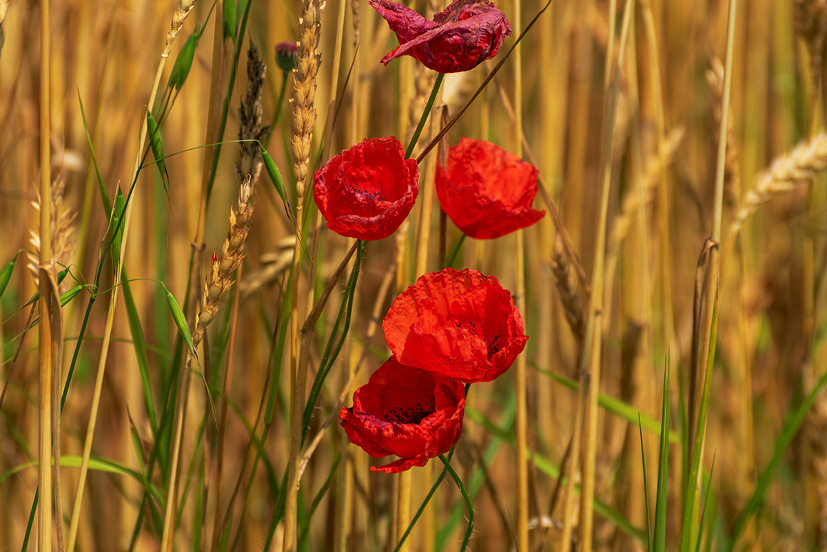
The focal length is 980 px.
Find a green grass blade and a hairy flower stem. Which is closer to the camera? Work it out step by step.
Green grass blade: pixel (139, 352), depth ~ 51.3 cm
Hairy flower stem: pixel (424, 116), depth ~ 42.3 cm
Depths: 42.3 < 51.3
Closer to the camera: hairy flower stem
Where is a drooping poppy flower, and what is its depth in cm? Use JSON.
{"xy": [456, 326], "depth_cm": 44.2}
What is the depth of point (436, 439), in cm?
40.5
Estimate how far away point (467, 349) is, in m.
0.406
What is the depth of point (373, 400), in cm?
43.6
